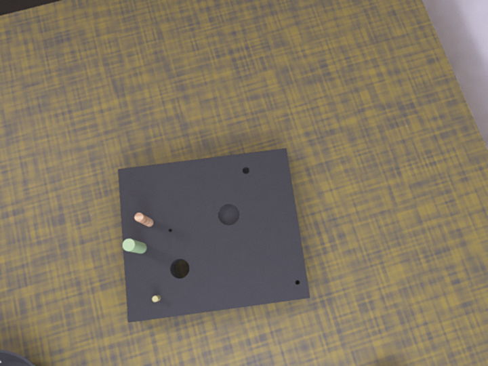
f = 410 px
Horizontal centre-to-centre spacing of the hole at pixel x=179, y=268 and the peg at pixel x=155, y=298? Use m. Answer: 0.041
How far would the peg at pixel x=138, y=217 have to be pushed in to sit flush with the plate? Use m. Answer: 0.051
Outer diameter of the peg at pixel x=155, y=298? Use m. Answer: 0.006
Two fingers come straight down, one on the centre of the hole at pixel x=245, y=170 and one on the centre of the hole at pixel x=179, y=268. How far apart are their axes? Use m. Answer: 0.143
